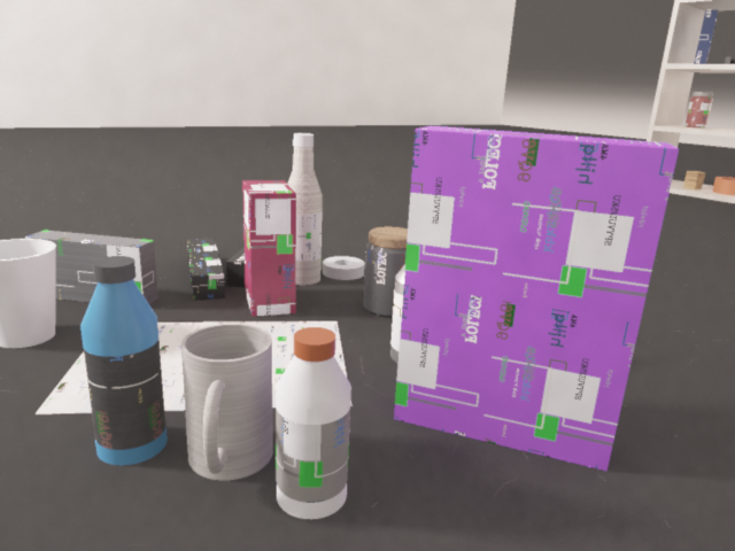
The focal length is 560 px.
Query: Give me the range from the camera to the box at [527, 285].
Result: It's about 0.457 meters away.
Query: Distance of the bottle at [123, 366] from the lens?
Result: 0.431 meters or so.
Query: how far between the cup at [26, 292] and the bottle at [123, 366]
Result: It's about 0.274 meters.
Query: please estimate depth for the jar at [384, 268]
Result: It's roughly 0.750 meters from the lens.
